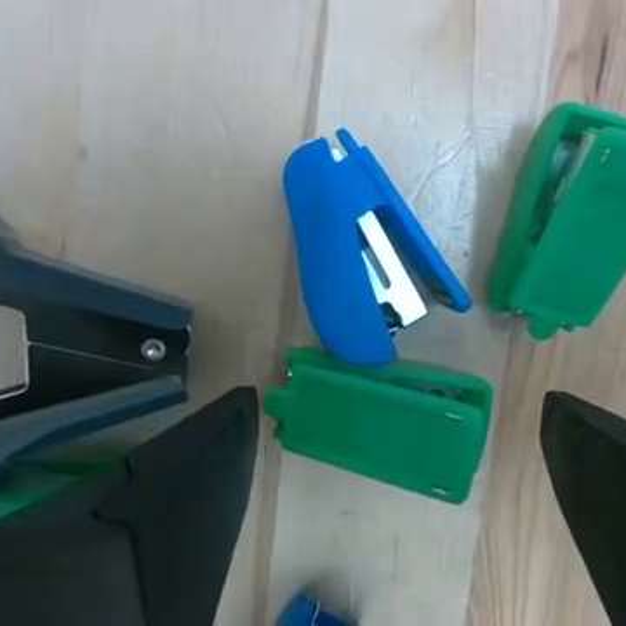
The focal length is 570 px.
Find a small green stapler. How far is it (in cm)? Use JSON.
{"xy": [383, 423], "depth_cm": 9.4}
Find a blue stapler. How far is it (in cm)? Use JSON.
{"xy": [366, 253], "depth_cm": 9.7}
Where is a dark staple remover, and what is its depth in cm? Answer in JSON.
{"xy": [87, 334], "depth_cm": 9.4}
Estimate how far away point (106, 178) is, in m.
0.105
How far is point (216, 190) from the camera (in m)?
0.107
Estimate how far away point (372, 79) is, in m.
0.107
